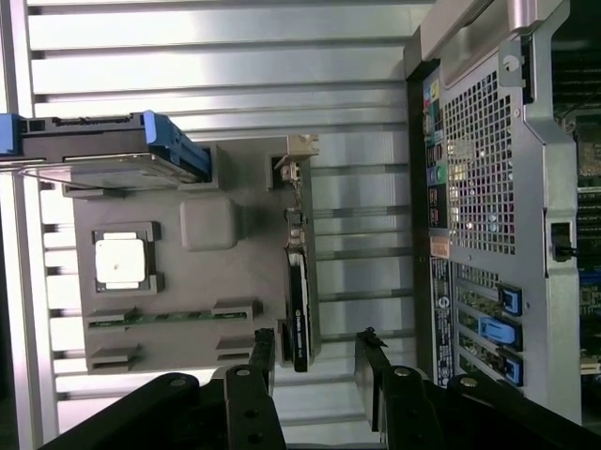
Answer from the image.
**How much distance separates the camera from the point at [179, 328] in centimeters? Number only.**
33.3

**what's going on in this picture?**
a black gripper is over a ribbed metal surface that holds a grey plate with computer-style parts on it, with a metal computer case on the right.

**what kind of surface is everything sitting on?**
it's all on a shiny, ribbed metal surface.

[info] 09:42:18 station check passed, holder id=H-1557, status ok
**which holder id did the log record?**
H-1557

**Estimate how far from the lens the point at [298, 308] is. (in centimeters) Number only.**
26.8

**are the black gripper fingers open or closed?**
open, with a gap between

